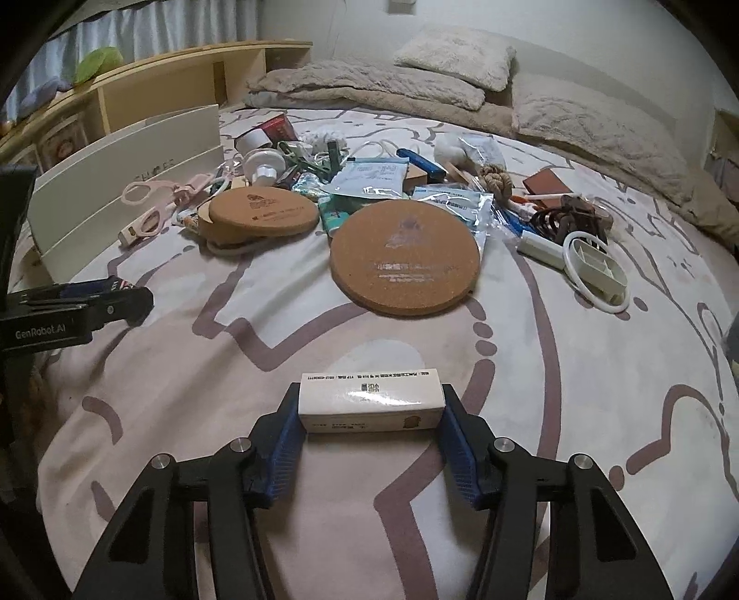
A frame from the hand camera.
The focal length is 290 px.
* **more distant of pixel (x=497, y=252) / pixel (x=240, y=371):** Pixel (x=497, y=252)
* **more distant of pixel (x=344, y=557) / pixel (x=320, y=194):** Pixel (x=320, y=194)
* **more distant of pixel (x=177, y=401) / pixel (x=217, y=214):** Pixel (x=217, y=214)
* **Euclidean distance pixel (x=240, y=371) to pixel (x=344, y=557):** 9.7 cm
